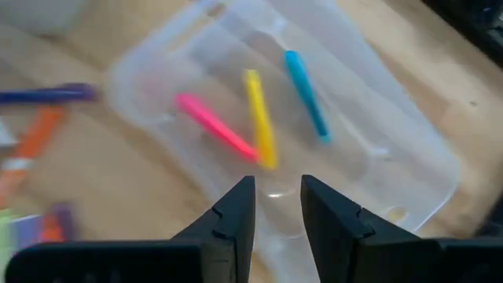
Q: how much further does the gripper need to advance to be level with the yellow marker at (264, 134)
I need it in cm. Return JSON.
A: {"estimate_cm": 11.3}
